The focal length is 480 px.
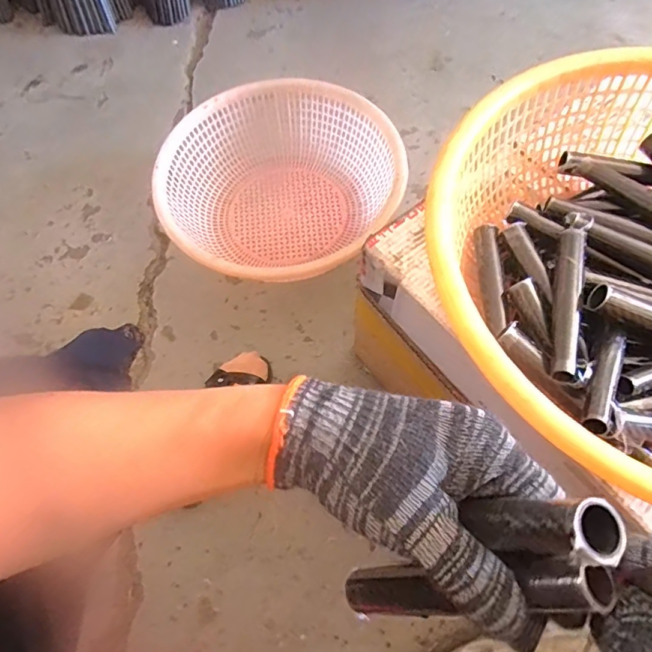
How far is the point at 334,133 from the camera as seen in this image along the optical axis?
2.914ft

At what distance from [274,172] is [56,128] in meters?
0.473

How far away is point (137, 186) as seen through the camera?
3.004ft

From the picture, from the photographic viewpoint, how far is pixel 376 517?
0.616ft

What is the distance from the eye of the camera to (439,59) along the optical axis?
41.78 inches

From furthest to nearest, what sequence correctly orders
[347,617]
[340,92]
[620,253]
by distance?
[340,92]
[347,617]
[620,253]

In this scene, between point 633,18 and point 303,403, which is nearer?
point 303,403

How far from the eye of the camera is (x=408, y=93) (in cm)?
102.9

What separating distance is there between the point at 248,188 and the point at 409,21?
23.38 inches

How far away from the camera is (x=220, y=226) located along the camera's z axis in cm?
86.9

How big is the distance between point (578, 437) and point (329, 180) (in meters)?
0.729

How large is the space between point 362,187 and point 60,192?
0.575 meters

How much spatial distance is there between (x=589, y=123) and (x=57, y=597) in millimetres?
627

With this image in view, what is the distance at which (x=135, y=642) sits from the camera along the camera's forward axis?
61.6 cm

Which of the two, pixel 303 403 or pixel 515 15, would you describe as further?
pixel 515 15

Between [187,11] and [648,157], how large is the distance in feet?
3.518

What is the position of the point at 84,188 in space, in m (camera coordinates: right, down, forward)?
(-0.465, -0.266, 0.919)

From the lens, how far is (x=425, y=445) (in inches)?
7.55

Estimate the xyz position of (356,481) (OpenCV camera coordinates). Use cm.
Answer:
(1.2, 6.2, 19.2)

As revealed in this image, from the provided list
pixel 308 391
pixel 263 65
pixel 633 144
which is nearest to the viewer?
pixel 308 391

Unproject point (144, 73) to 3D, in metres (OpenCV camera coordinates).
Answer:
(-0.395, -0.549, 1.037)

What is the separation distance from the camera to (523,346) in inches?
14.90

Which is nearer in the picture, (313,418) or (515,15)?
(313,418)
